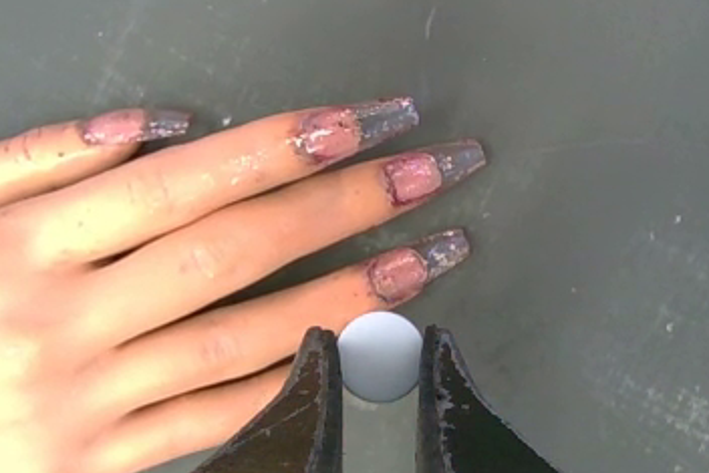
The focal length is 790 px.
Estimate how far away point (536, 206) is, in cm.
18.0
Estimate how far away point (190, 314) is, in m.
0.18
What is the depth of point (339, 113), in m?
0.16
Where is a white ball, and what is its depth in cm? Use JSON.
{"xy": [381, 343], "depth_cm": 13.0}
